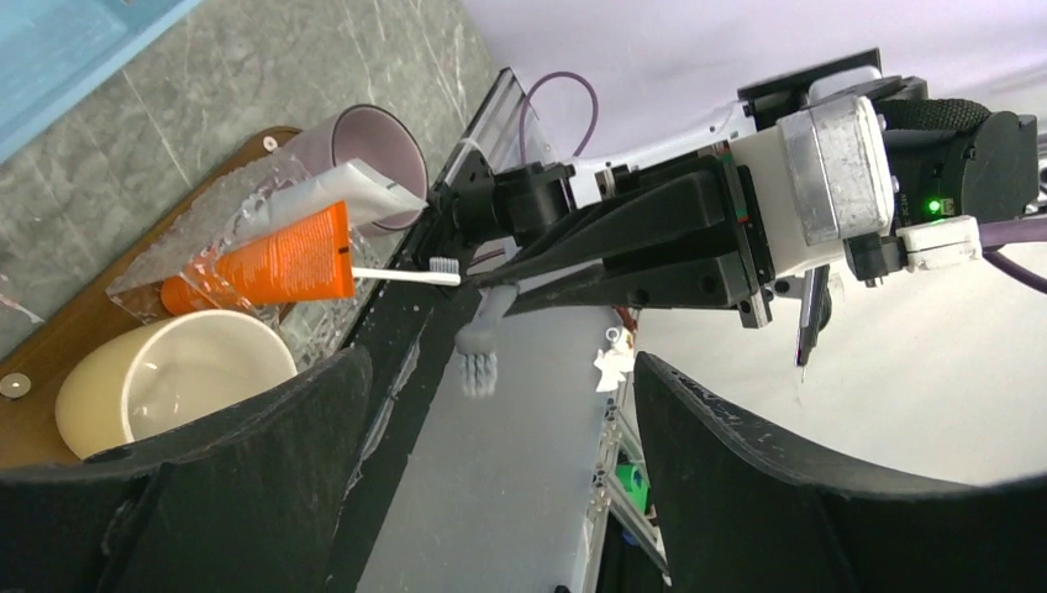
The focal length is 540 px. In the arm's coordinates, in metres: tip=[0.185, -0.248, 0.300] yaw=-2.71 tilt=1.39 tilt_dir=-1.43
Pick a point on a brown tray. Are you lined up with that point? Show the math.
Brown tray: at (89, 321)
Where the gripper would land if lowered straight down: (83, 420)
Gap right in the image ≈ -0.019 m
Gap up in the image ≈ 0.049 m
Image right, in the arm's axes = (cos(yaw), sin(yaw)) = (cos(-2.71), sin(-2.71)) = (-0.908, -0.418)
Image up, in the arm's axes = (-sin(yaw), cos(yaw)) = (0.418, -0.908)
Move = gap right × image right + gap up × image up = -0.019 × (-0.908, -0.418) + 0.049 × (0.418, -0.908) = (0.038, -0.037) m
New position = tip + move = (0.185, -0.248) + (0.038, -0.037) = (0.223, -0.285) m
Length of the move = √(0.038² + (-0.037)²) = 0.053 m
Lined up (within 0.02 m)? 0.053 ≥ 0.02, so no
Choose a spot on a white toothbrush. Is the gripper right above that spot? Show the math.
White toothbrush: at (441, 274)
Where the gripper would land if lowered straight down: (83, 420)
Gap right in the image ≈ 0.130 m
Gap up in the image ≈ 0.104 m
Image right, in the arm's axes = (cos(yaw), sin(yaw)) = (cos(-2.71), sin(-2.71)) = (-0.908, -0.418)
Image up, in the arm's axes = (-sin(yaw), cos(yaw)) = (0.418, -0.908)
Move = gap right × image right + gap up × image up = 0.130 × (-0.908, -0.418) + 0.104 × (0.418, -0.908) = (-0.075, -0.149) m
New position = tip + move = (0.185, -0.248) + (-0.075, -0.149) = (0.110, -0.397) m
Length of the move = √((-0.075)² + (-0.149)²) = 0.167 m
Lined up (within 0.02 m)? 0.167 ≥ 0.02, so no
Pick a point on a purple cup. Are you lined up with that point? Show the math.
Purple cup: at (361, 132)
Where the gripper would land if lowered straight down: (83, 420)
Gap right in the image ≈ 0.086 m
Gap up in the image ≈ 0.211 m
Image right, in the arm's axes = (cos(yaw), sin(yaw)) = (cos(-2.71), sin(-2.71)) = (-0.908, -0.418)
Image up, in the arm's axes = (-sin(yaw), cos(yaw)) = (0.418, -0.908)
Move = gap right × image right + gap up × image up = 0.086 × (-0.908, -0.418) + 0.211 × (0.418, -0.908) = (0.010, -0.228) m
New position = tip + move = (0.185, -0.248) + (0.010, -0.228) = (0.195, -0.476) m
Length of the move = √(0.010² + (-0.228)²) = 0.228 m
Lined up (within 0.02 m)? 0.228 ≥ 0.02, so no
